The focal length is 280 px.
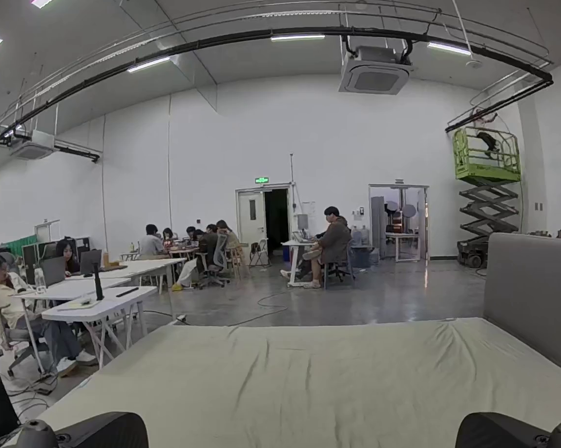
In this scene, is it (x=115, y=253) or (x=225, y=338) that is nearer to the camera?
(x=225, y=338)

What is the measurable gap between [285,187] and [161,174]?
3.623 m

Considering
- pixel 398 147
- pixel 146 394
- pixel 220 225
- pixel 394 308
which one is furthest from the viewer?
pixel 398 147

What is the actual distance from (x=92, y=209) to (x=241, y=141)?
5344 mm

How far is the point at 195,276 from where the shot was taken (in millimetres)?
4917

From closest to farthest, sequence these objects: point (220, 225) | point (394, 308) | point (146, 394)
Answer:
point (146, 394), point (394, 308), point (220, 225)

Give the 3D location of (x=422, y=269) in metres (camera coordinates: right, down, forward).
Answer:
(3.257, 0.950, 5.798)

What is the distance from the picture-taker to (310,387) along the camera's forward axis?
2.733 ft

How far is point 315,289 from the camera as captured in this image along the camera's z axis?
4414mm

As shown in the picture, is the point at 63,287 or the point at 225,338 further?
the point at 63,287

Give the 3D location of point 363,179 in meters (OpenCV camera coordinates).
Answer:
(2.175, -1.240, 7.150)

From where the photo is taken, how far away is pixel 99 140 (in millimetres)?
7910

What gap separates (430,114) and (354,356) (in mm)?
8054

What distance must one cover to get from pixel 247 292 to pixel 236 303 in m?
0.683

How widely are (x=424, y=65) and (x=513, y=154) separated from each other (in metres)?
3.248

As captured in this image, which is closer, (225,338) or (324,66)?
(225,338)

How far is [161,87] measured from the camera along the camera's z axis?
7.128m

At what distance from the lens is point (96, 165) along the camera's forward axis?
7907 mm

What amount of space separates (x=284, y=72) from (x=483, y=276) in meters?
7.083

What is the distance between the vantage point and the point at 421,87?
6971mm

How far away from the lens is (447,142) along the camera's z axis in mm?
6881

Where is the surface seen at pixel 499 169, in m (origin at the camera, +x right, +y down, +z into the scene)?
(5.214, -1.603, 5.376)

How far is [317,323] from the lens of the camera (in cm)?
284.2
